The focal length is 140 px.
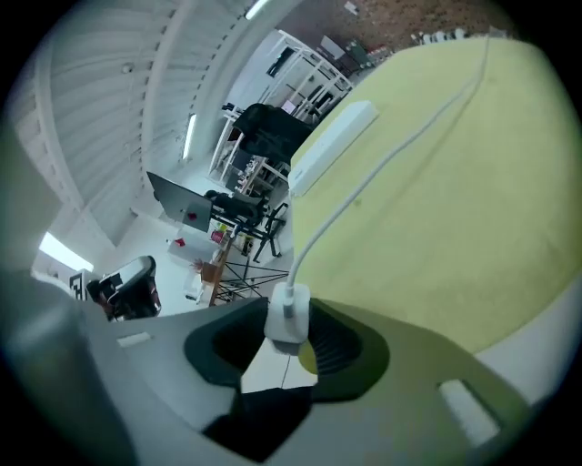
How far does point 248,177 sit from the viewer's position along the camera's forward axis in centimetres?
257.6

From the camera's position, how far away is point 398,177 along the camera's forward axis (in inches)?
4.35

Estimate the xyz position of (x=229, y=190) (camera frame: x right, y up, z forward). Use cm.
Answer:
(-180.0, 120.8, 381.5)

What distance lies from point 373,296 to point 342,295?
3.0 cm

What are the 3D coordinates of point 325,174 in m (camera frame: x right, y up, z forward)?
(0.063, 0.101, 0.230)

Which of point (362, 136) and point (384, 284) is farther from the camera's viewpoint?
point (362, 136)

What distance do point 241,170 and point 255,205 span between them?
70.78 inches

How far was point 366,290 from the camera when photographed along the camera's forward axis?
100 mm

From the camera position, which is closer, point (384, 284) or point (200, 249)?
point (384, 284)

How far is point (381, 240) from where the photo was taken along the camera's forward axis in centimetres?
10.7

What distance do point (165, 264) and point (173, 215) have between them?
121.5 centimetres

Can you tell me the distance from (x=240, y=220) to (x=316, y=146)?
1922 millimetres

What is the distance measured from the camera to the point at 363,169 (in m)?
0.16

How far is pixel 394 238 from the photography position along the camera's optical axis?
97 mm

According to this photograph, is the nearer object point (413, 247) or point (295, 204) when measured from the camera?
point (413, 247)

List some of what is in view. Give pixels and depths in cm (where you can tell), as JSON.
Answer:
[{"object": "white charger", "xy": [285, 319]}, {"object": "strip", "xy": [333, 136], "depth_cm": 20.2}]

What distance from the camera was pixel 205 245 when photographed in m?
2.30

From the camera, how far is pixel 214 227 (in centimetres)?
276.2
